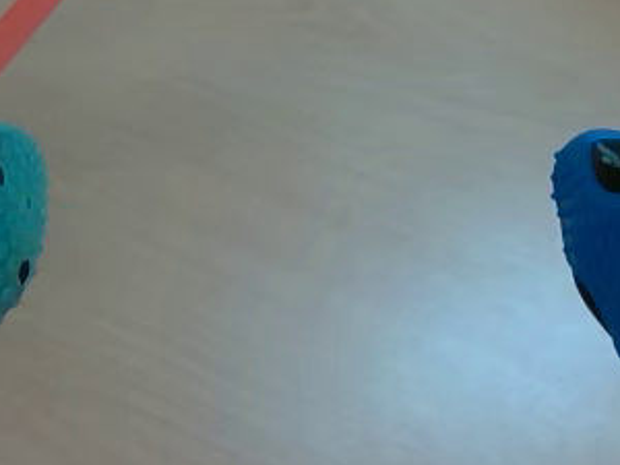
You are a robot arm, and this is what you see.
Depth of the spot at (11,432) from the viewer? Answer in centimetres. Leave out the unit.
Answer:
32.5
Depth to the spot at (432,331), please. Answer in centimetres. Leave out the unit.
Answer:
35.4
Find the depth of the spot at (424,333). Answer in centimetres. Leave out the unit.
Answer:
35.3
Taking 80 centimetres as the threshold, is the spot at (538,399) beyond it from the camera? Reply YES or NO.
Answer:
NO
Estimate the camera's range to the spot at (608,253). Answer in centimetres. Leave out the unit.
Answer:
11.0
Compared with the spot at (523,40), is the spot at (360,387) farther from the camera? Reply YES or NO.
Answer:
NO
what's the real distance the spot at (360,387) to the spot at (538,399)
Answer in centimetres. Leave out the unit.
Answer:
7.5
